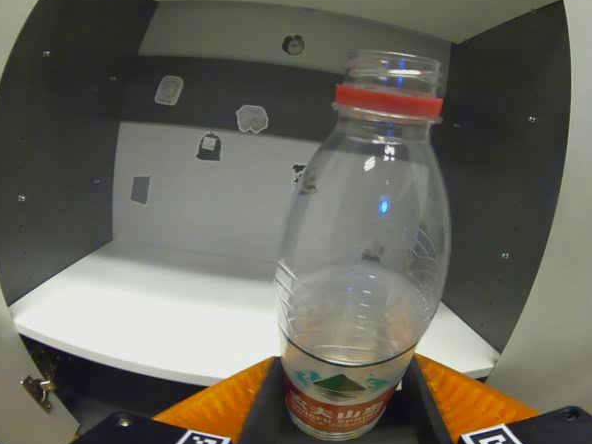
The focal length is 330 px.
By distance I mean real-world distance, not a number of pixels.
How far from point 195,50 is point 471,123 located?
415 millimetres

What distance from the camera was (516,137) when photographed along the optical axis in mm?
265

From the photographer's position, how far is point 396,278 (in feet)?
0.279

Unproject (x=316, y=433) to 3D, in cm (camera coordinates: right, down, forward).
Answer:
(0.5, 12.7, 13.4)

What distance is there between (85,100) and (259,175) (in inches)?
10.63

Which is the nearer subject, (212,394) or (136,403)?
(212,394)

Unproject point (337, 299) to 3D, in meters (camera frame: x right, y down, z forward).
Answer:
(0.012, 0.026, 0.090)

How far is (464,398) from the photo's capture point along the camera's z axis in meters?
0.087

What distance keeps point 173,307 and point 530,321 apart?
0.344 m

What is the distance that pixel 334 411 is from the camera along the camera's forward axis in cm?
11.6

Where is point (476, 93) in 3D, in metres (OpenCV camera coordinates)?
(0.235, -0.195, 0.344)

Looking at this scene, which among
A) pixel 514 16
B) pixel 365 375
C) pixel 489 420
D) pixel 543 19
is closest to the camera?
pixel 489 420

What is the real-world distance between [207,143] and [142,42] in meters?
0.229

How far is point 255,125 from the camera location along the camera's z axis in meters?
0.431

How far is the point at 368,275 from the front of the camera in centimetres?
8.6

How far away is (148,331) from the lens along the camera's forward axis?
0.849ft

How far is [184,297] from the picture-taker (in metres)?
0.339

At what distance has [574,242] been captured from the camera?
0.571 ft

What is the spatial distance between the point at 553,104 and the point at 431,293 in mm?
269

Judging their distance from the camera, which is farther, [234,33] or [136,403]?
[234,33]

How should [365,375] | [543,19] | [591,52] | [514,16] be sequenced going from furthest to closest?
[514,16]
[543,19]
[591,52]
[365,375]

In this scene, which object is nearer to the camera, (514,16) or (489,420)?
(489,420)

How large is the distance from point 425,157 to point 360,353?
72mm
